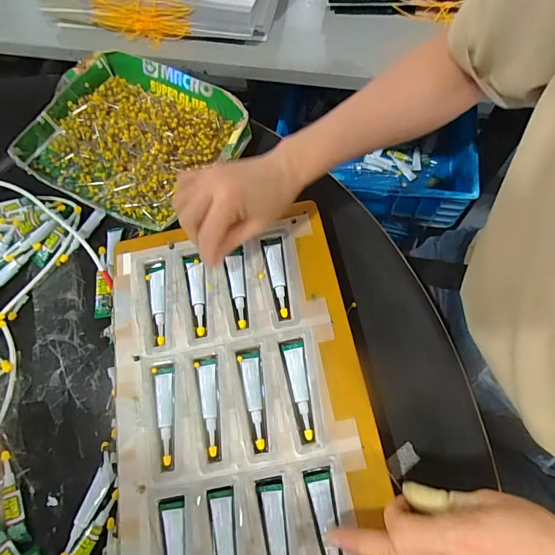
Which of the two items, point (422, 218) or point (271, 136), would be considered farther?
point (422, 218)

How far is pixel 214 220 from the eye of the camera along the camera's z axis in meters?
0.341

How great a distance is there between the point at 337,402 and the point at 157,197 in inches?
12.65

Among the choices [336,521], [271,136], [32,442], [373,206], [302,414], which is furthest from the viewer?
[373,206]

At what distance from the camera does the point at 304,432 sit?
1.137 ft

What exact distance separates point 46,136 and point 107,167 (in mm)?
112

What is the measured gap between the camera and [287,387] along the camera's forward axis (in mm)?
358

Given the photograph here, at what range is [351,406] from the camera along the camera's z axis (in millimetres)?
348

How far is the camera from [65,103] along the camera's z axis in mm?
553

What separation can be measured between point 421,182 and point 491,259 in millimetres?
574

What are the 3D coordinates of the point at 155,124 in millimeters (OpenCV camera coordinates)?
(-158, -200, 514)

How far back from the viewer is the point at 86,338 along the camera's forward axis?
0.442 meters

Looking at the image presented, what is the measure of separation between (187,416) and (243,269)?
0.495ft

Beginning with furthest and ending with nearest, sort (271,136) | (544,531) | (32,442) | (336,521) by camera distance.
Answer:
(271,136), (32,442), (336,521), (544,531)

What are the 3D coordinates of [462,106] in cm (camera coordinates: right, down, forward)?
(17.4, -16.1, 37.1)

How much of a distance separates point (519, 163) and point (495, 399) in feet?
0.751

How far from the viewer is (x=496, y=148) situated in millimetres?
705

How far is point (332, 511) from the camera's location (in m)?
0.318

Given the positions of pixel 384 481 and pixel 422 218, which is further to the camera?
pixel 422 218

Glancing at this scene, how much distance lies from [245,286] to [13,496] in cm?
30.0

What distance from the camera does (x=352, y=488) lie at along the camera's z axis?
32.2cm

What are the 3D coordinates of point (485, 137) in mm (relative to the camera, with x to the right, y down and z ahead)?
(375, -253, 711)

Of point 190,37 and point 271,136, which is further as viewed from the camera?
point 190,37
